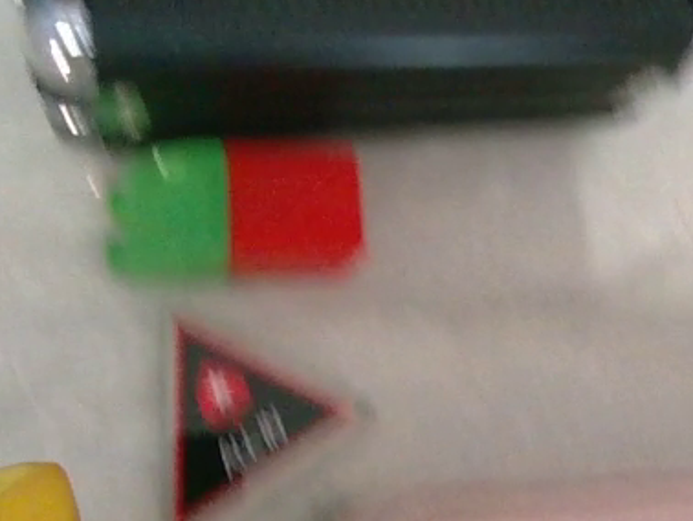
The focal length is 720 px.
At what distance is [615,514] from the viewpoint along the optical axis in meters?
0.146

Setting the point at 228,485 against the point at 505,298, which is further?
the point at 505,298

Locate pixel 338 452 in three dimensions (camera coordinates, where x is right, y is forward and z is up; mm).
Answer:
(-2, 224, -58)

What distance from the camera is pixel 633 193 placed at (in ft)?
0.892

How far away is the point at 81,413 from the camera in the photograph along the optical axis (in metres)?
0.213

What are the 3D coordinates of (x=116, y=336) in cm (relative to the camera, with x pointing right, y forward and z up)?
(-6.6, 22.0, -2.2)

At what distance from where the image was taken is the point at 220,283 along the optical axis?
0.230 metres

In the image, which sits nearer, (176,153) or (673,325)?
(176,153)

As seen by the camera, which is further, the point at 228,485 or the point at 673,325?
the point at 673,325

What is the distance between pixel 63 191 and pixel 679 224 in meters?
0.222

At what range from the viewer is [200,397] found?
0.213 metres

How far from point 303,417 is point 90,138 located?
108 millimetres

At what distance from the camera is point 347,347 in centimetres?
23.3

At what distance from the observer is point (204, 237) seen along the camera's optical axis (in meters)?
0.205

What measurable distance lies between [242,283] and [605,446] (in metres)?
0.134

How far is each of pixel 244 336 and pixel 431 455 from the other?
0.229 ft

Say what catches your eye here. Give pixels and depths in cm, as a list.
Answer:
- dark triangular chip (241, 415): 21.3 cm

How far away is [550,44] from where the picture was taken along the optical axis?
206 mm
